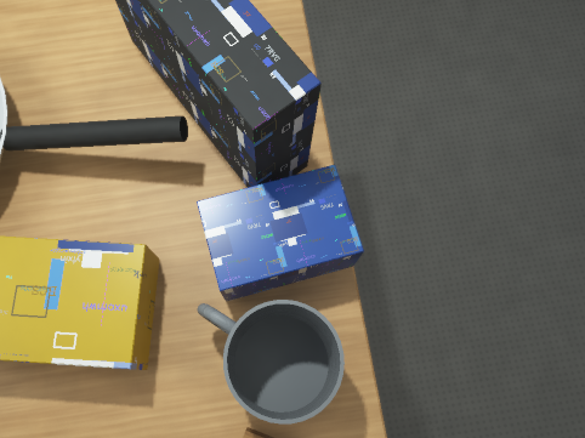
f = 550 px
- measured distance the box at (279, 232) to the mug at (280, 359) (m): 0.12
- the mug at (280, 359) camera range (m): 0.48
- extra depth of the point at (500, 251) over the point at (257, 375) (m): 0.83
- camera distance difference the point at (229, 302) vs the point at (273, 35) (m): 0.10
- the point at (331, 279) → the point at (229, 302) length (m): 0.09
